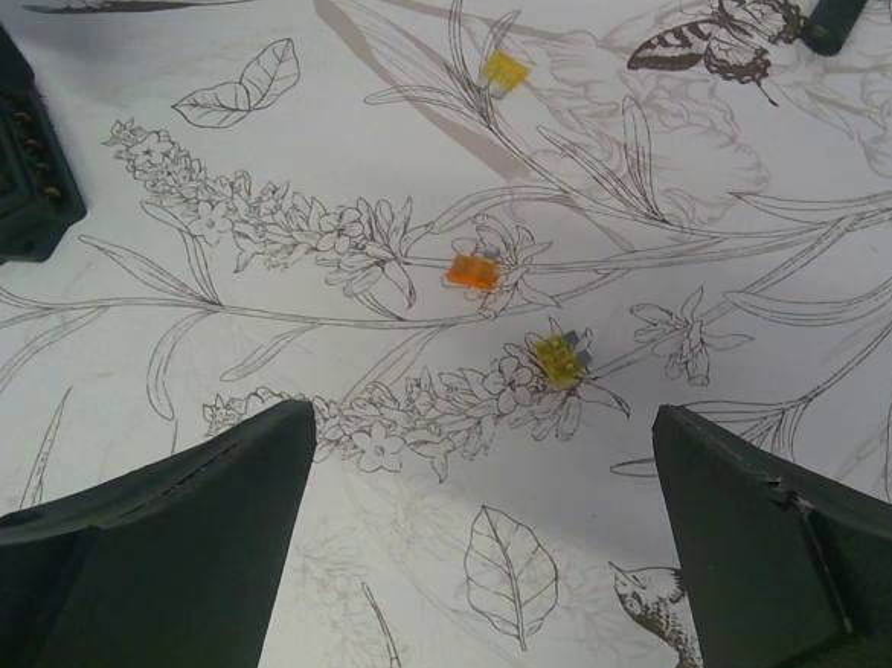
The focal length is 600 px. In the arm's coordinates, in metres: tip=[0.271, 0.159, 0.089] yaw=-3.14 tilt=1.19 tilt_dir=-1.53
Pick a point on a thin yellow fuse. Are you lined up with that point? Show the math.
Thin yellow fuse: at (503, 73)
Spot straight below the gripper: (500, 459)
Gap right in the picture ≈ 0.003 m
Gap up in the picture ≈ 0.173 m
Picture right, in the arm's axes = (cos(yaw), sin(yaw)) = (cos(-3.14), sin(-3.14)) = (-1.000, -0.002)
Picture up, in the arm's axes = (-sin(yaw), cos(yaw)) = (0.002, -1.000)
Move = gap right × picture right + gap up × picture up = 0.003 × (-1.000, -0.002) + 0.173 × (0.002, -1.000) = (-0.003, -0.173) m
Goal = tip + move = (0.271, 0.159) + (-0.003, -0.173) = (0.268, -0.014) m
Length of the move = √((-0.003)² + (-0.173)²) = 0.173 m
Lined up (within 0.02 m)? 0.173 ≥ 0.02, so no
